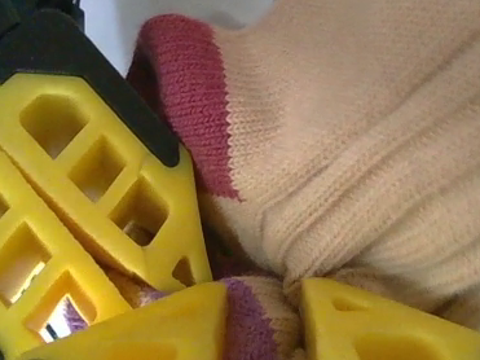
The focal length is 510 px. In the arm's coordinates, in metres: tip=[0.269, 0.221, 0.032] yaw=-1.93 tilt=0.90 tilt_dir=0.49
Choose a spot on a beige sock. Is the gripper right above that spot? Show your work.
Beige sock: pixel (461, 62)
Going straight down, the gripper lands at: (264, 308)
Gap right in the image ≈ 0.033 m
Gap up in the image ≈ 0.042 m
Image right, in the arm's axes = (cos(yaw), sin(yaw)) = (cos(-1.93), sin(-1.93)) = (-0.352, -0.936)
Image up, in the arm's axes = (-sin(yaw), cos(yaw)) = (0.936, -0.352)
Move = gap right × image right + gap up × image up = 0.033 × (-0.352, -0.936) + 0.042 × (0.936, -0.352) = (0.028, -0.046) m
New position = tip + move = (0.269, 0.221) + (0.028, -0.046) = (0.297, 0.175) m
Length of the move = √(0.028² + (-0.046)²) = 0.054 m
Lined up (within 0.02 m)? 0.054 ≥ 0.02, so no
